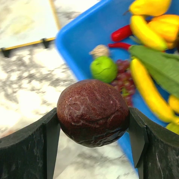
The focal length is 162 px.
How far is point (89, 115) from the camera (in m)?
0.115
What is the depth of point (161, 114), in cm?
34.4
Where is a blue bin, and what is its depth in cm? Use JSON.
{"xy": [82, 28], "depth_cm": 37.7}
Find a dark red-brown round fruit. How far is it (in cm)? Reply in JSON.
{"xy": [93, 109], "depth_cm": 11.6}
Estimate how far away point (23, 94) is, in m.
0.484
